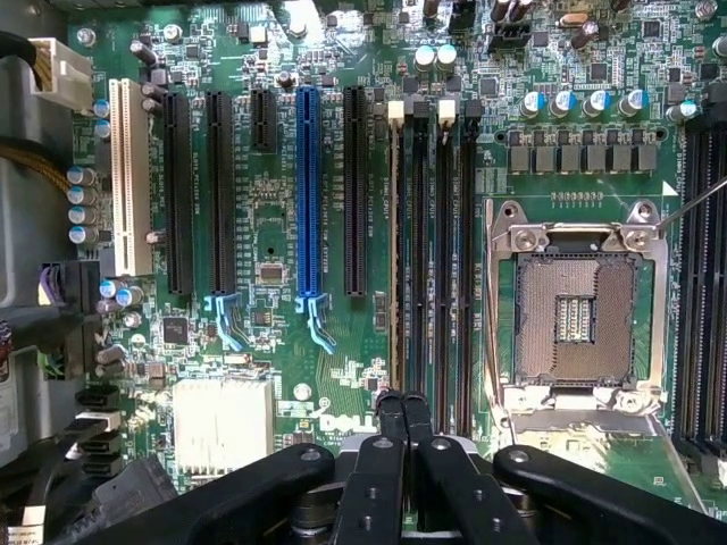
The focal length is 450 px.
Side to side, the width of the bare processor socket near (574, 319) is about 0.047 metres.
